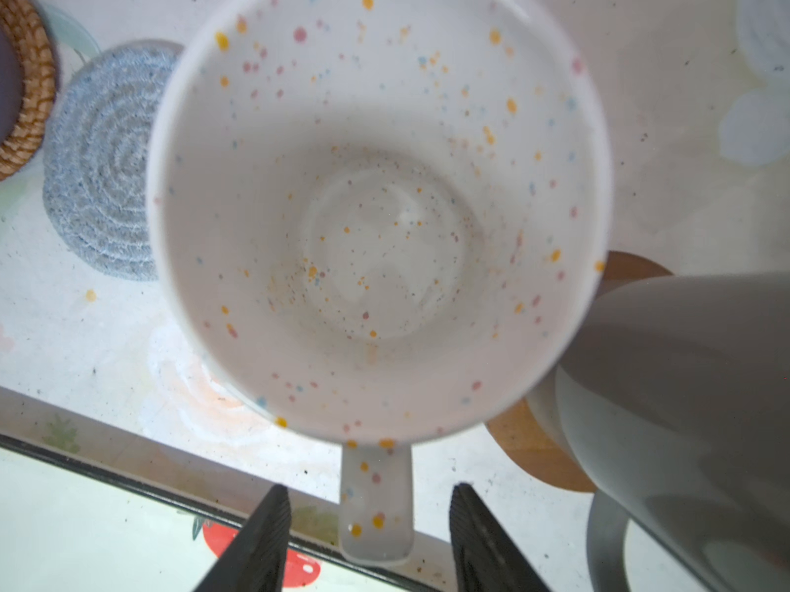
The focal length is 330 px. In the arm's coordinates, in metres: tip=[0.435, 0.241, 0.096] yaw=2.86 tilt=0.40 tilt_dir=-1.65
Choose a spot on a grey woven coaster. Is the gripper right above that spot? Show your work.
Grey woven coaster: pixel (104, 112)
Where the gripper would land: (365, 503)
Offset right in the picture ≈ -0.137 m
Offset up in the picture ≈ 0.138 m
Picture right, in the arm's axes = (cos(yaw), sin(yaw)) = (cos(2.86), sin(2.86)) = (-0.961, 0.278)
Picture up, in the arm's axes = (-sin(yaw), cos(yaw)) = (-0.278, -0.961)
Move = offset right * picture right + offset up * picture up = -0.137 * (-0.961, 0.278) + 0.138 * (-0.278, -0.961) = (0.093, -0.171) m
Target = tip + move = (0.435, 0.241) + (0.093, -0.171) = (0.528, 0.070) m
Distance to move = sqrt(0.093^2 + (-0.171)^2) = 0.195 m
Lined up (within 0.02 m)? 0.195 >= 0.02, so no
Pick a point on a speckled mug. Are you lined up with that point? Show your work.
Speckled mug: pixel (341, 227)
Where the gripper would land: (365, 503)
Offset right in the picture ≈ -0.016 m
Offset up in the picture ≈ 0.082 m
Picture right, in the arm's axes = (cos(yaw), sin(yaw)) = (cos(2.86), sin(2.86)) = (-0.961, 0.278)
Picture up, in the arm's axes = (-sin(yaw), cos(yaw)) = (-0.278, -0.961)
Move = offset right * picture right + offset up * picture up = -0.016 * (-0.961, 0.278) + 0.082 * (-0.278, -0.961) = (-0.007, -0.083) m
Target = tip + move = (0.435, 0.241) + (-0.007, -0.083) = (0.428, 0.158) m
Distance to move = sqrt((-0.007)^2 + (-0.083)^2) = 0.083 m
Lined up (within 0.02 m)? 0.083 >= 0.02, so no
